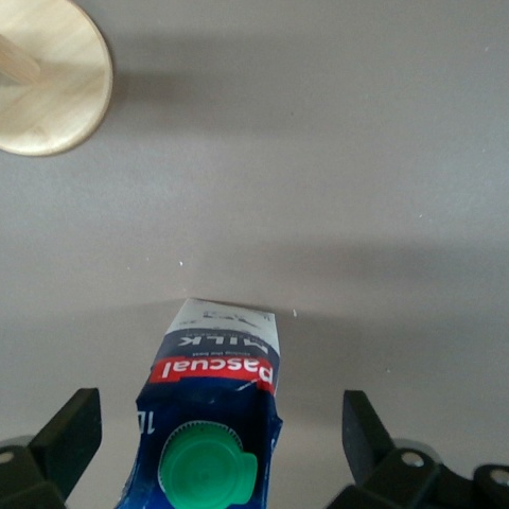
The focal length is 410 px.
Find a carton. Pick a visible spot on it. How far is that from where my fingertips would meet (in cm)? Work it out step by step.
Where the fingertips would meet: at (221, 414), depth ≈ 16.4 cm
Carton: at (217, 355), depth ≈ 19.0 cm
Ahead = object depth − fingertip depth = 19.0 − 16.4 = 2.6 cm
Right of the fingertips ≈ -0.3 cm
Down from the fingertips ≈ -1.8 cm
Straight-line distance = √(ahead² + right² + down²) = √(2.6² + (-0.3)² + (-1.8)²) = 3.2 cm
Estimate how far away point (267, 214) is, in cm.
33.8
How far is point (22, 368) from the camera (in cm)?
35.2
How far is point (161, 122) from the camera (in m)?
0.329
